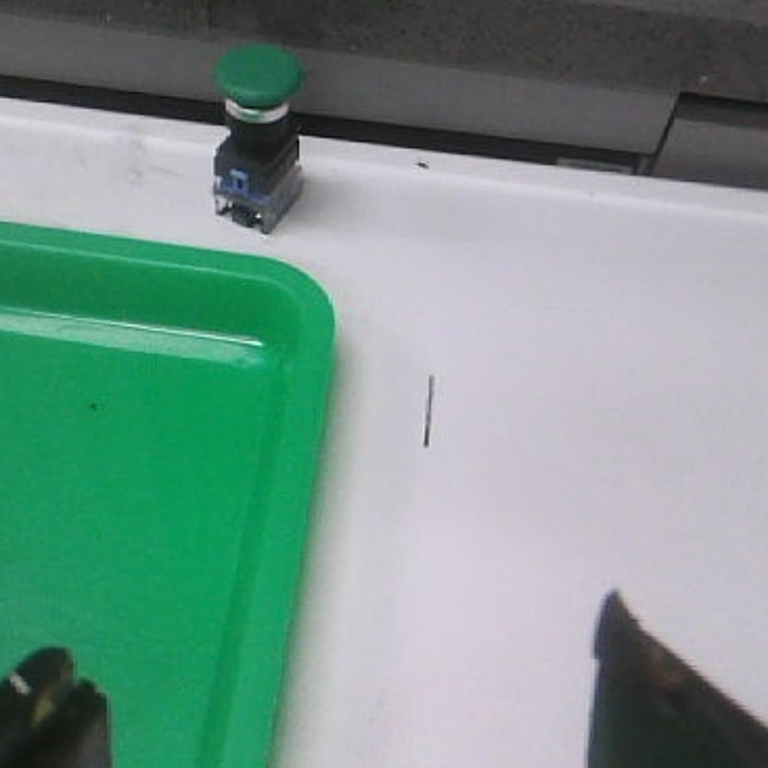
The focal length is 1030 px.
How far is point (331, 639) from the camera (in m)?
0.368
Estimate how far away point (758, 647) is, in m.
0.377
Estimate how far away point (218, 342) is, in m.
0.445
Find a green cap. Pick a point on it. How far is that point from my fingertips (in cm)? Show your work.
Where the fingertips would meet: pixel (348, 716), depth ≈ 11.7 cm
Green cap: pixel (256, 76), depth ≈ 43.9 cm
Ahead = object depth - fingertip depth = 43.9 - 11.7 = 32.2 cm
Right of the fingertips ≈ -3.1 cm
Down from the fingertips ≈ -18.4 cm
Total distance = sqrt(ahead^2 + right^2 + down^2) = sqrt(32.2^2 + (-3.1)^2 + (-18.4)^2) = 37.2 cm
